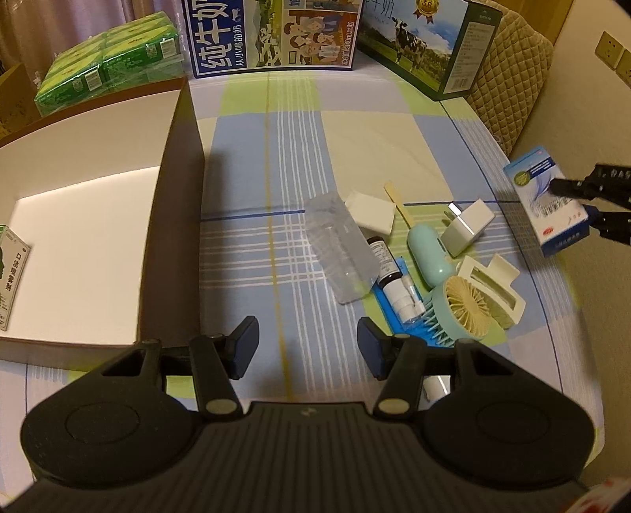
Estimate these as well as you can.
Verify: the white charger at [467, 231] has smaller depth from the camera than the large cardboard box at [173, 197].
No
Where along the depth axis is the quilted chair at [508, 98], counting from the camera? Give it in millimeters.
597 millimeters
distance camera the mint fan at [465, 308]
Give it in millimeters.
213 millimeters
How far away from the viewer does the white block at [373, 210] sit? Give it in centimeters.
28.1 centimeters
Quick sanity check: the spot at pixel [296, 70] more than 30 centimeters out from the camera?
Yes
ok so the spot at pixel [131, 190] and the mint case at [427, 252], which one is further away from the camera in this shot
The spot at pixel [131, 190]
